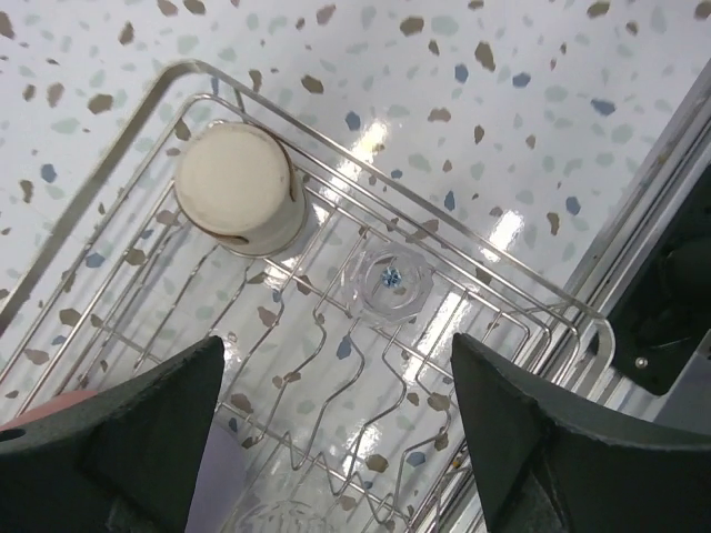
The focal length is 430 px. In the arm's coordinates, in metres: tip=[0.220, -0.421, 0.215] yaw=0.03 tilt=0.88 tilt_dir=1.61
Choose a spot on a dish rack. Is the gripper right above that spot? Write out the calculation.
Dish rack: pixel (337, 402)
Where the gripper would land: (350, 310)
Gap right in the image: about -0.010 m
Gap up in the image: about -0.075 m
Image right, in the arm's axes = (cos(yaw), sin(yaw)) = (cos(0.03), sin(0.03)) = (1.000, 0.030)
Image up, in the arm's axes = (-sin(yaw), cos(yaw)) = (-0.030, 1.000)
Move = gap right * image right + gap up * image up = -0.010 * (1.000, 0.030) + (-0.075) * (-0.030, 1.000) = (-0.008, -0.075) m
New position = tip + move = (0.220, -0.421) + (-0.008, -0.075) = (0.212, -0.496) m
Length of the move = sqrt((-0.008)^2 + (-0.075)^2) = 0.075 m
Lined up (within 0.02 m)? 0.075 >= 0.02, so no
